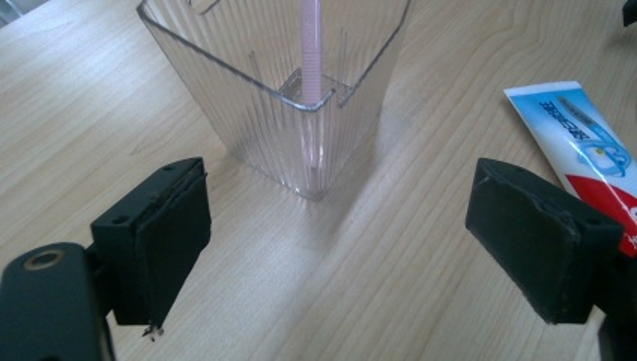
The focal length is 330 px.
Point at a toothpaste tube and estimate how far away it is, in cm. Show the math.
Pixel: (589, 157)
Opposite edges: (561, 179), (620, 140)
Apparent size = √((620 − 561)² + (179 − 140)²) = 71 px
True size ≈ 4.4 cm
Distance = focal length × true size ÷ apparent size = 330 × 4.4 ÷ 71 = 20.5 cm
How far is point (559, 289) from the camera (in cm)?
6.9
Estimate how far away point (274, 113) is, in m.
0.138
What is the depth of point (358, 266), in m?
0.200
